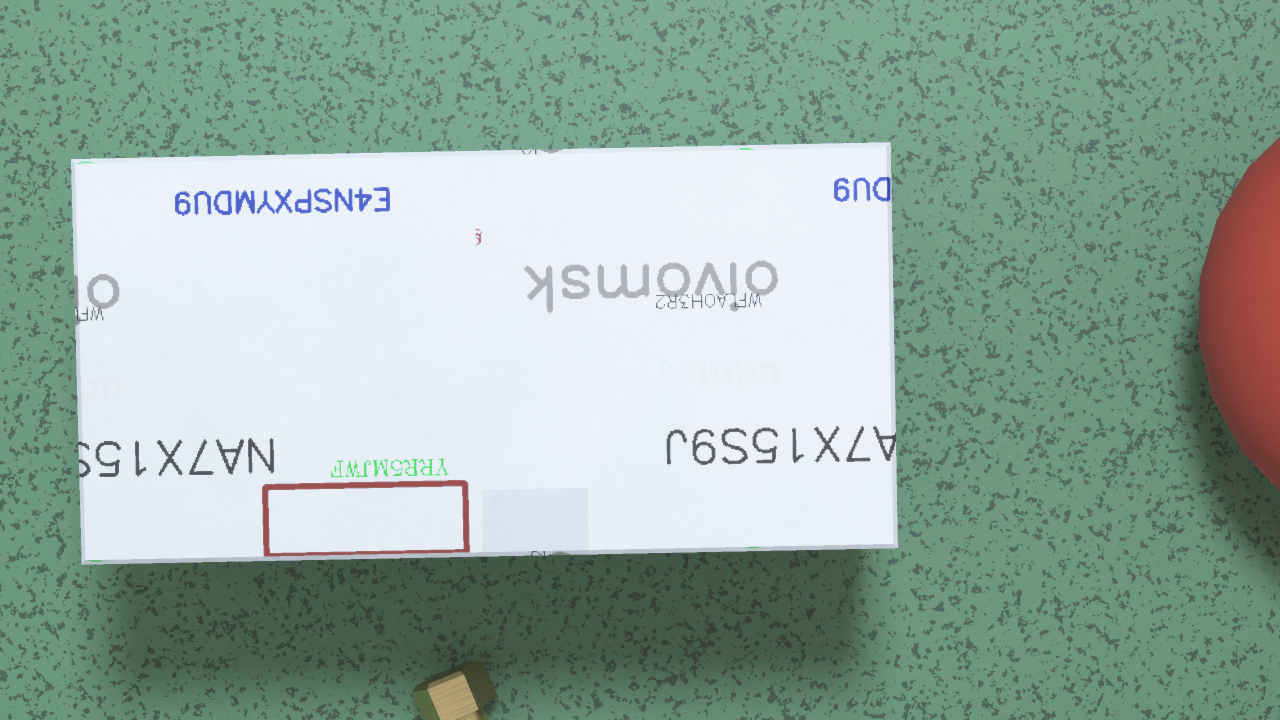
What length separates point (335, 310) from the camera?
52.1 centimetres

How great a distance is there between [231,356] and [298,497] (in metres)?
0.025

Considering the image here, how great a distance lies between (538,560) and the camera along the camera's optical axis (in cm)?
60.1

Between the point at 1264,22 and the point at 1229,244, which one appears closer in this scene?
the point at 1229,244

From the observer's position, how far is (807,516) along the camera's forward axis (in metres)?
0.522

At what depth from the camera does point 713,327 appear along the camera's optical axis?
20.51 inches

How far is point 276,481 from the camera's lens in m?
0.522

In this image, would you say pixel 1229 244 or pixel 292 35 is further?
pixel 292 35

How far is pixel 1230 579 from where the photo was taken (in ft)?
1.972

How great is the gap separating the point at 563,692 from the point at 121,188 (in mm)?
140

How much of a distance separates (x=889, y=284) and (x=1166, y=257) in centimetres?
9.7

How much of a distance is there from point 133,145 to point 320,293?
0.093 metres

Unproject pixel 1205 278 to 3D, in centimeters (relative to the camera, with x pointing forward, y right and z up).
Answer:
(56.0, 9.9, 1.4)

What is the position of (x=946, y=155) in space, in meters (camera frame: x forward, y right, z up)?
(0.598, 0.057, 0.038)

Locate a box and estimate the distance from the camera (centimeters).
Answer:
[485,353], 52.1 centimeters

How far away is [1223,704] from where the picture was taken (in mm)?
602

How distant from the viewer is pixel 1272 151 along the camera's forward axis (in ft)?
1.826
